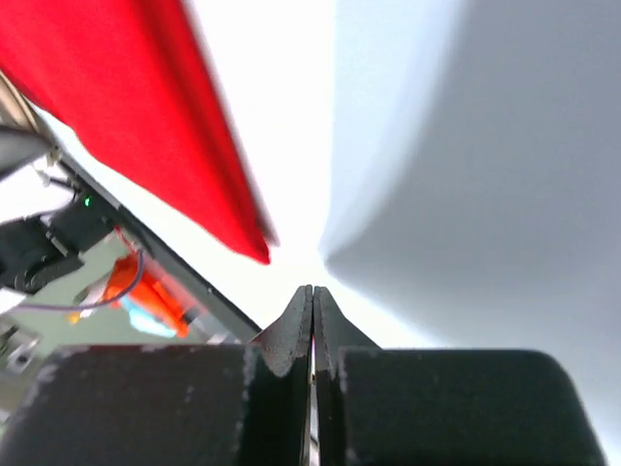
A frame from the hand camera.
I need the actual distance from the point at (329, 125) to the t-shirt @ (122, 103), not the on-screen one. Answer in a sentence. They're about 4.5 inches apart.
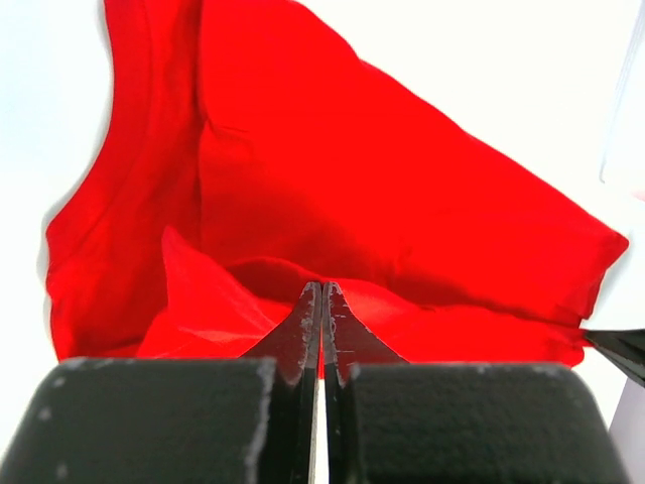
I need the actual distance from the point at (484, 222) to the t-shirt @ (383, 192), not the on-screen one. Answer in a sentence. They're about 5.1 inches apart.
